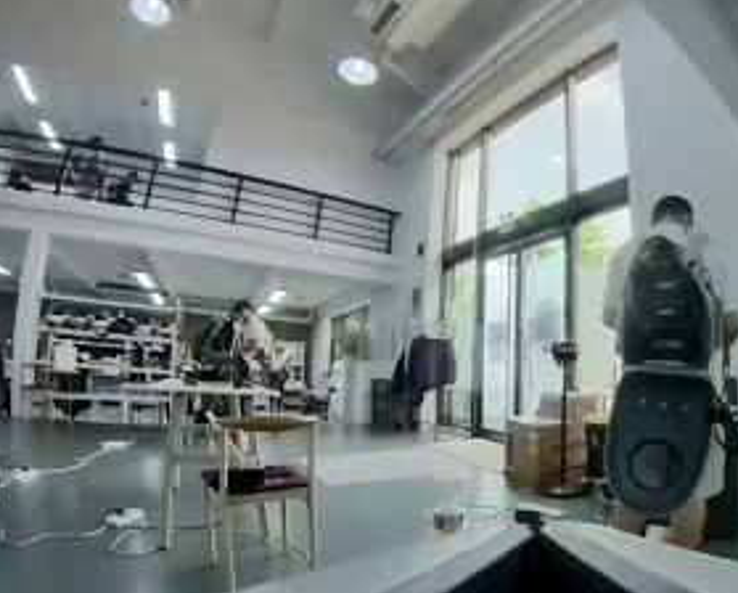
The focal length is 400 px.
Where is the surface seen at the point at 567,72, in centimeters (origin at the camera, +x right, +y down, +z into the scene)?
(192.1, -248.3, 365.2)

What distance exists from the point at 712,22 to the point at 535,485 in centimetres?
294.2

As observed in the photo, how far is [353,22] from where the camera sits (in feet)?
16.295

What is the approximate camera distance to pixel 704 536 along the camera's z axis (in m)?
1.260

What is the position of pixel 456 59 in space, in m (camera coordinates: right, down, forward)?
(0.936, -3.138, 4.885)

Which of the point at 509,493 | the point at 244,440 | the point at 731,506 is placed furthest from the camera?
the point at 509,493

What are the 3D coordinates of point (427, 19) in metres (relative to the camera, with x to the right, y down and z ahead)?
(0.435, -3.172, 4.208)

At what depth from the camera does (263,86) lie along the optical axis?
18.772 ft

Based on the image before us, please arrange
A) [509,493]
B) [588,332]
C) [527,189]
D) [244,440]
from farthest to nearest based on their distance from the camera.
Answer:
[527,189] → [588,332] → [509,493] → [244,440]

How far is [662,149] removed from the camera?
7.550ft

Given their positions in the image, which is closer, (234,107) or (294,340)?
(234,107)

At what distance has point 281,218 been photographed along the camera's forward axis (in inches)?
224.78

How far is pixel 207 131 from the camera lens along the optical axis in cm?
556.6

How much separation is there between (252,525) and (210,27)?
612.4cm

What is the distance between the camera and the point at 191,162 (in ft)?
18.119

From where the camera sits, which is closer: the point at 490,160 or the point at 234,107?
the point at 490,160

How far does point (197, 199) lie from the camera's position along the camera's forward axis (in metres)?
5.535

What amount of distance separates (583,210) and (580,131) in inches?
36.93

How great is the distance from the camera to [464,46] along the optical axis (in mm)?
4658

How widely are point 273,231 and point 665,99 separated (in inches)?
187.95

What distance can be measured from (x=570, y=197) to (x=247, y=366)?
2986mm

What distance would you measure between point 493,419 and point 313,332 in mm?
3375

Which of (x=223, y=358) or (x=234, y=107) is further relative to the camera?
(x=234, y=107)
